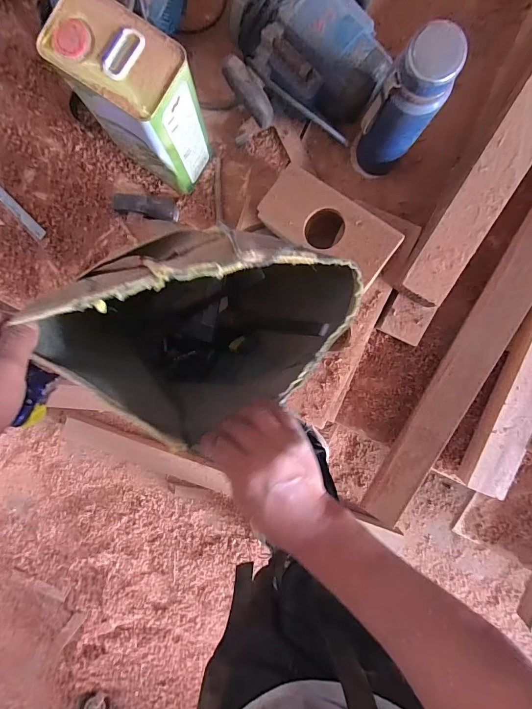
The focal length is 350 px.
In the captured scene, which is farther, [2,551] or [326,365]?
[2,551]

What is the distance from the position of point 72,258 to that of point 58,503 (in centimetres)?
105.4

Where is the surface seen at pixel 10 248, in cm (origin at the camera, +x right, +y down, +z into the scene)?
(-52.7, -21.8, 73.0)

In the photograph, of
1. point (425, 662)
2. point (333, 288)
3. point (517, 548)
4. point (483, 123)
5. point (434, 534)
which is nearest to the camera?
point (425, 662)

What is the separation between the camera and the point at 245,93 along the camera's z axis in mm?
568

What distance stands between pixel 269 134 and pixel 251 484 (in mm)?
637

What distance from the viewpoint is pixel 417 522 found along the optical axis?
1.29m

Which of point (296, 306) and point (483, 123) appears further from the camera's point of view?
point (483, 123)

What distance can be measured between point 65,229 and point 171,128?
0.36 meters

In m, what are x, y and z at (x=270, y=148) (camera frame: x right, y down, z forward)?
(0.009, -0.389, 0.668)

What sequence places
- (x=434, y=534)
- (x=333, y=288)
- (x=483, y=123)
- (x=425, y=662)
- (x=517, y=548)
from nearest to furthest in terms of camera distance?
1. (x=425, y=662)
2. (x=333, y=288)
3. (x=483, y=123)
4. (x=517, y=548)
5. (x=434, y=534)

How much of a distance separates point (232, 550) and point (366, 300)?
1.13m

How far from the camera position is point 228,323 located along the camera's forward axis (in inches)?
24.58

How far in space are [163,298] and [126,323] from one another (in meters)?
0.09

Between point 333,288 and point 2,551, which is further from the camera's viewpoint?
point 2,551

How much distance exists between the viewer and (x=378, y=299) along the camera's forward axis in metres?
0.64

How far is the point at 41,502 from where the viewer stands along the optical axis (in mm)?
1338

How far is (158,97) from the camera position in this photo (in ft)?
1.46

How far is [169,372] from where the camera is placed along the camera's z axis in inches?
28.60

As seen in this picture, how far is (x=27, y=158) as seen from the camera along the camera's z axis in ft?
2.29

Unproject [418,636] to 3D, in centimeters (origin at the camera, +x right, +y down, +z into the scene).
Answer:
(11.7, 21.6, 27.1)

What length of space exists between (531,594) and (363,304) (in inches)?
28.20

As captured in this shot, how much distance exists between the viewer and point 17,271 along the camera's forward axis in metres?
0.74
